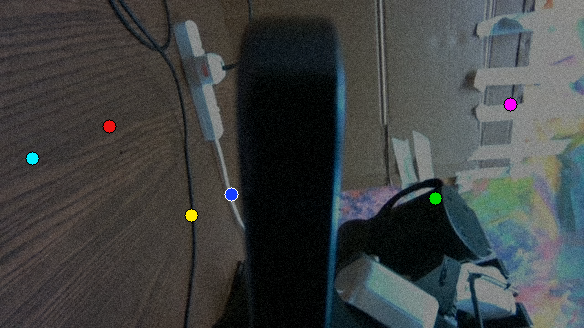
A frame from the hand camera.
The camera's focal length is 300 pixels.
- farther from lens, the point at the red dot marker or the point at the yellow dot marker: The point at the yellow dot marker
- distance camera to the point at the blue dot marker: 65.1 centimeters
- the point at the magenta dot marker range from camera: 93.5 centimeters
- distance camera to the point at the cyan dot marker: 21.1 centimeters
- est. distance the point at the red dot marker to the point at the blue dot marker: 37.2 centimeters
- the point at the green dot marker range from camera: 20.9 centimeters
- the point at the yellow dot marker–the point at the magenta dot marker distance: 101.4 centimeters
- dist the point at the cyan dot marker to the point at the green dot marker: 29.0 centimeters
